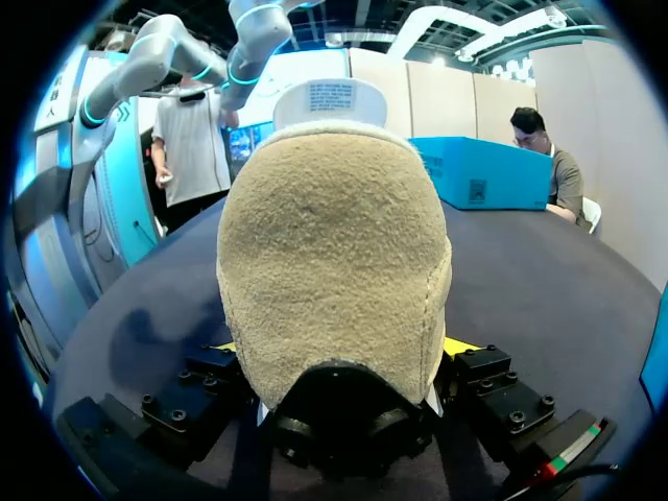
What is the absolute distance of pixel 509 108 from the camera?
1558mm

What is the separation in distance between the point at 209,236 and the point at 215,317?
9.96 inches

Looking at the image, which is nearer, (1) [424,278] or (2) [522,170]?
(1) [424,278]

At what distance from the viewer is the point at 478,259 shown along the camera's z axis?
21.7 centimetres

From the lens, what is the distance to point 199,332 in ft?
0.478

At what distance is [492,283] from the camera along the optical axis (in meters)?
0.178

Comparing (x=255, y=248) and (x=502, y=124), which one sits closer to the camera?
(x=255, y=248)

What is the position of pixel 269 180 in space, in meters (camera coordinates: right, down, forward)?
(-0.021, -0.020, 0.052)

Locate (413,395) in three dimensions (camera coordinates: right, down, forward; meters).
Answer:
(0.022, 0.046, 0.061)

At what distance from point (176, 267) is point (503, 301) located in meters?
0.398

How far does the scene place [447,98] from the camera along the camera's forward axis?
172.5cm

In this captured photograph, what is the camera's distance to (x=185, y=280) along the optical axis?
0.720 feet

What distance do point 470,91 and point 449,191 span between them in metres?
2.414

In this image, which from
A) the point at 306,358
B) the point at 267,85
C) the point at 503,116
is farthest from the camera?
the point at 503,116

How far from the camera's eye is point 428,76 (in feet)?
5.295

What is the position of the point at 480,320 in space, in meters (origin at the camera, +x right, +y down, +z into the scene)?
(0.100, 0.049, 0.141)

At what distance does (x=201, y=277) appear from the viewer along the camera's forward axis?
22.5 cm

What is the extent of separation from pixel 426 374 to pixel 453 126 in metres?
2.562

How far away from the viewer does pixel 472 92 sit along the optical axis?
1.656m

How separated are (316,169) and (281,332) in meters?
0.045

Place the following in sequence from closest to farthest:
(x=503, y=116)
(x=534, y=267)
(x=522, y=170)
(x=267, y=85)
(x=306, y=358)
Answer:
(x=306, y=358) → (x=534, y=267) → (x=522, y=170) → (x=267, y=85) → (x=503, y=116)

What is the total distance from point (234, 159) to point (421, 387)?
2.392 metres

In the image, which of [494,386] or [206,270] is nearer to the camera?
[494,386]
